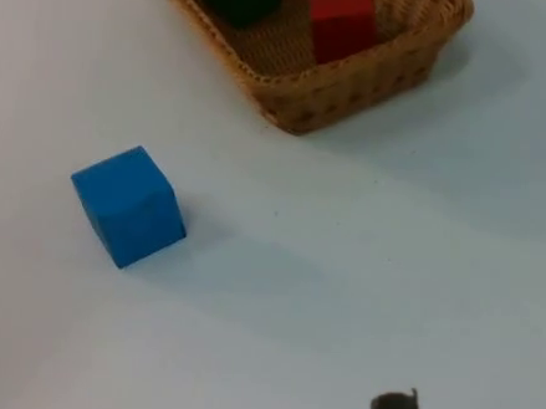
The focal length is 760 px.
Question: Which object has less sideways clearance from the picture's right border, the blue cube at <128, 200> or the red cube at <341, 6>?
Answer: The red cube.

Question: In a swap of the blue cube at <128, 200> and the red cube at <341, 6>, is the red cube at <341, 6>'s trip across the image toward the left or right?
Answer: Left.

